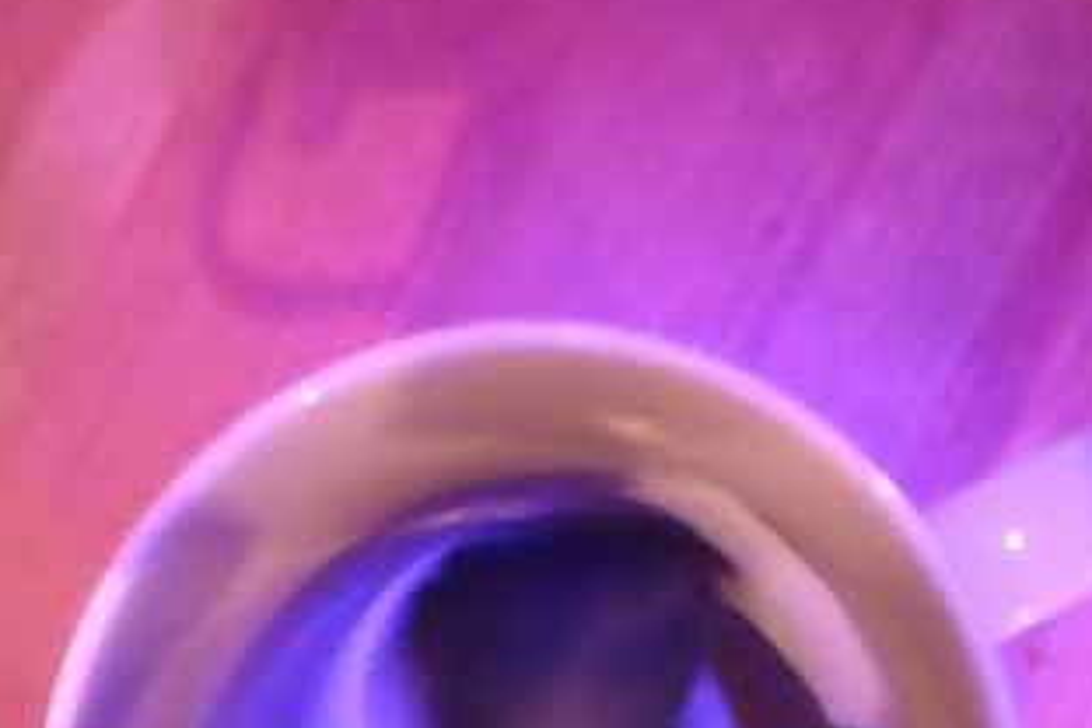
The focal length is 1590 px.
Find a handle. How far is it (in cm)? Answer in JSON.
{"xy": [1037, 537], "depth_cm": 14.4}
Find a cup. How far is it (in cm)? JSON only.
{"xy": [330, 509], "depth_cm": 15.0}
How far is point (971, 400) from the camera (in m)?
0.209
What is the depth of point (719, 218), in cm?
21.4
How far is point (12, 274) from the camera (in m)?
0.217
